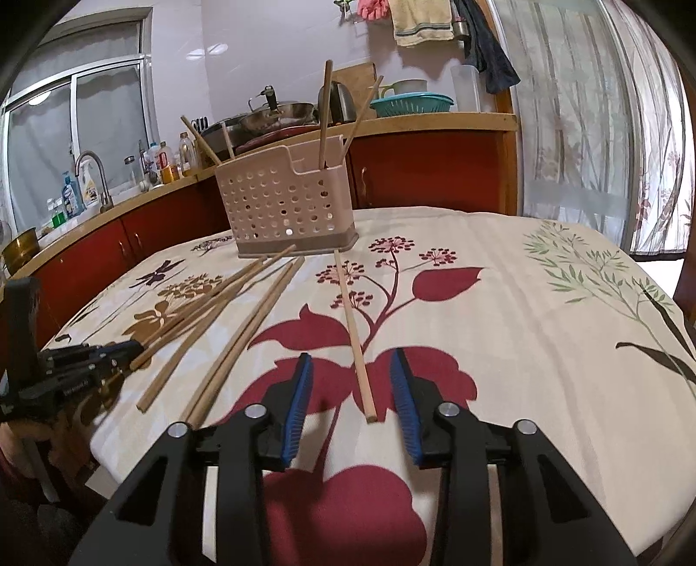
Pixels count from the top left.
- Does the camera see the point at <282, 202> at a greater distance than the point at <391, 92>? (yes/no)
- No
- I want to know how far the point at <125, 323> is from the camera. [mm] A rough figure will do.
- 269 millimetres
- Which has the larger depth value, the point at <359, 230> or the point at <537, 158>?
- The point at <537, 158>
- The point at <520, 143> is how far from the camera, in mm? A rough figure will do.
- 841 millimetres
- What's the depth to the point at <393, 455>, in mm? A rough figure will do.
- 111 millimetres
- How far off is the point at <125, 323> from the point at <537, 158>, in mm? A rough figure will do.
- 1525 millimetres
